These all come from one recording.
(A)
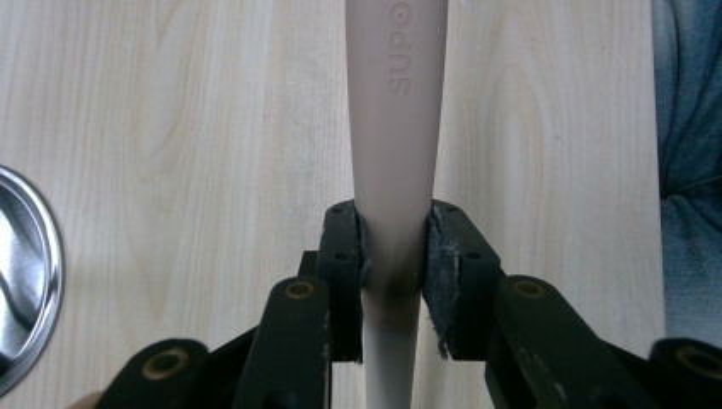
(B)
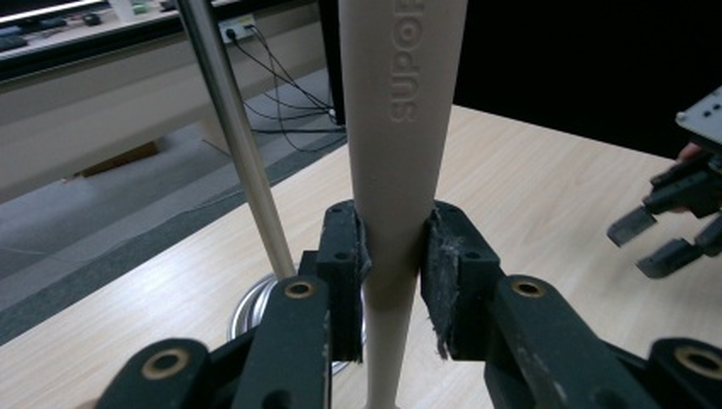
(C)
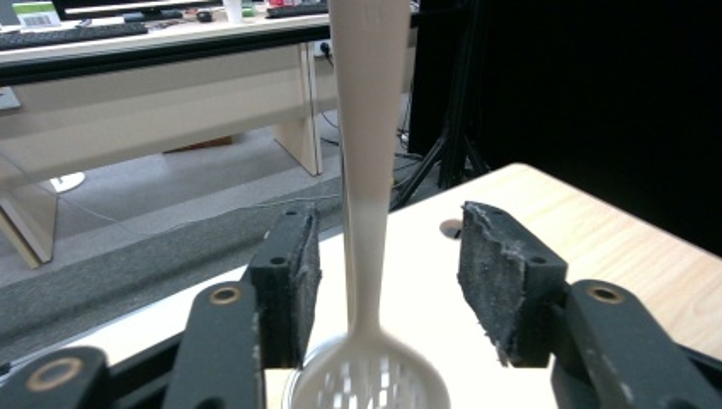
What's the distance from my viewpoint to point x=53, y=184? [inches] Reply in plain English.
Roughly 66.2 inches.

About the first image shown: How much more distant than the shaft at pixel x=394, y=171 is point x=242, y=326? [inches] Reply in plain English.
4.1 inches behind.

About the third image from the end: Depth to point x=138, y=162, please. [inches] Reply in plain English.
That's 8.3 inches.

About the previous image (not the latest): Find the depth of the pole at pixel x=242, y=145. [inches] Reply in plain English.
9.0 inches from the camera.

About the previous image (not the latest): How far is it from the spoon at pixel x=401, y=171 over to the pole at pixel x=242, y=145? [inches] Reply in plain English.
6.7 inches

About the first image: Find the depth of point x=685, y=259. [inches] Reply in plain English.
The camera is 8.5 inches from point x=685, y=259.

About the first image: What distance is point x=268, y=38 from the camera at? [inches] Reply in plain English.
About 8.2 inches from the camera.

